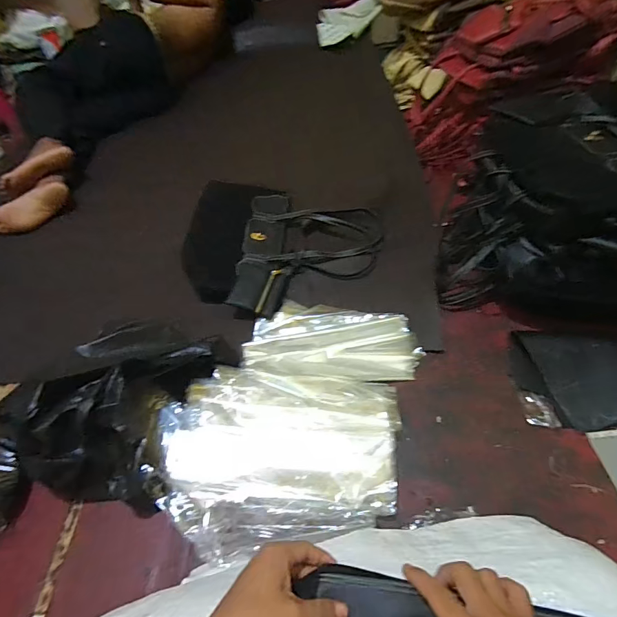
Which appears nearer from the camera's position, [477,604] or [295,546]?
[477,604]

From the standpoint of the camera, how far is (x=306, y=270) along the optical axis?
0.91 m

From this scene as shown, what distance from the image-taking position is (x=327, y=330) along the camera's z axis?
80.4 centimetres

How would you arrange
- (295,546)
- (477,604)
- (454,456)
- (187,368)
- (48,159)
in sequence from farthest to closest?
(48,159)
(187,368)
(454,456)
(295,546)
(477,604)

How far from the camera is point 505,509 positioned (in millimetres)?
579

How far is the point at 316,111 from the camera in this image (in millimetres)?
1060

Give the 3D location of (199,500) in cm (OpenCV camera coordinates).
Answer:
(-17.3, 30.3, 61.2)

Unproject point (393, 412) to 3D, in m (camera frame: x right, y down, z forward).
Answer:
(0.146, 0.179, 0.662)

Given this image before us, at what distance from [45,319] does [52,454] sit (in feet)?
2.72

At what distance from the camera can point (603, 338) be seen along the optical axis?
689mm

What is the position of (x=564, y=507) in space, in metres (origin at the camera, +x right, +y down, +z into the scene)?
(0.387, 0.302, 0.586)

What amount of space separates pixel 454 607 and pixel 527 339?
0.56 metres

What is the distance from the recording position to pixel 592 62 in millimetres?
905

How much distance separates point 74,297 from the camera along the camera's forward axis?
4.308 ft

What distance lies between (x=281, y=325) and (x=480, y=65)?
2.700ft

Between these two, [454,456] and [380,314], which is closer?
[454,456]

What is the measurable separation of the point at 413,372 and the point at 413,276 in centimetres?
23.3

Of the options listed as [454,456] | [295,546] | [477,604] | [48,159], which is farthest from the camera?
[48,159]

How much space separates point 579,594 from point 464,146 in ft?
3.58

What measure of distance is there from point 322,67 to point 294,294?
0.63 m

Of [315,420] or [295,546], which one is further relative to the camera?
[315,420]

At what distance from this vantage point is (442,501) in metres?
0.59

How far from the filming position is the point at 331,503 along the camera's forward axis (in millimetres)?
564
